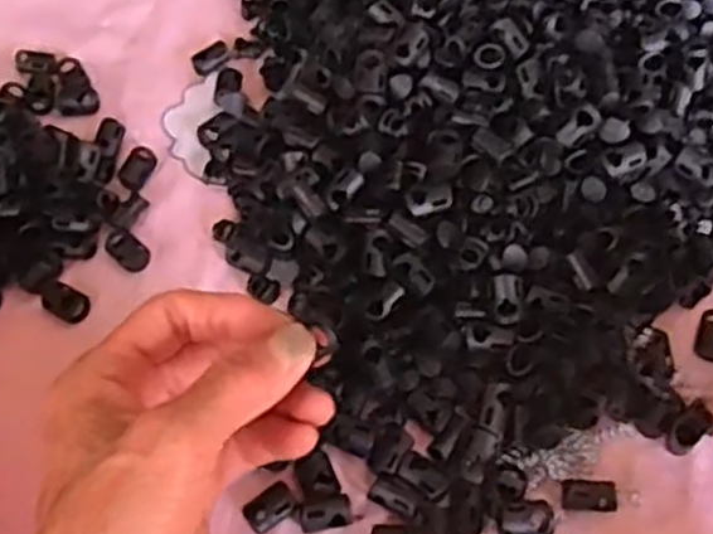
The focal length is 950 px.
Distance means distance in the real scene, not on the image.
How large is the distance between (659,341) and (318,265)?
14.5 cm

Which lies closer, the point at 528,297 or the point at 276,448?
the point at 276,448

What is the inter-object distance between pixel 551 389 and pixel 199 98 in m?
0.231

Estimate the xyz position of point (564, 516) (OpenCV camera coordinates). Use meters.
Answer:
(0.077, 0.093, 0.357)

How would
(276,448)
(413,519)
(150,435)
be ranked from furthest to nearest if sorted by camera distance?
(413,519), (276,448), (150,435)

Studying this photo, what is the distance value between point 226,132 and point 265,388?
0.196 meters

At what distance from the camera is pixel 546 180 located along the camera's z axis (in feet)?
1.317

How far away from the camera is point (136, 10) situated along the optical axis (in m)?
0.514

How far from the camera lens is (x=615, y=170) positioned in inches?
15.70

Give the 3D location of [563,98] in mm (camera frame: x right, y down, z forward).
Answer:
(90, -73, 410)

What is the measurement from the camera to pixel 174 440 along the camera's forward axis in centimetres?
27.1

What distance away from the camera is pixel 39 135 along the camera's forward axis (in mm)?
444

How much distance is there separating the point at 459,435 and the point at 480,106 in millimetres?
147

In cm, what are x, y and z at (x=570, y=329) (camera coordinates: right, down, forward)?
(8.6, 2.5, 38.4)

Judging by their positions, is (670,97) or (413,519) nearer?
(413,519)

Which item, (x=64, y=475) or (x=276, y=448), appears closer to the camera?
(x=64, y=475)

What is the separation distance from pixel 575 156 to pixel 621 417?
111 mm

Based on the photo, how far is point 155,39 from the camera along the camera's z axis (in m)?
0.502

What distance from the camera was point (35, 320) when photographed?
41.7 cm

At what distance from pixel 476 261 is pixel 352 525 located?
0.115 m

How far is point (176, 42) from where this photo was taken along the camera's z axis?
499mm

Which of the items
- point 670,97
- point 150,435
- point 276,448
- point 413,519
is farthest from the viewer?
point 670,97

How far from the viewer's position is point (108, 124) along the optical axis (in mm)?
461
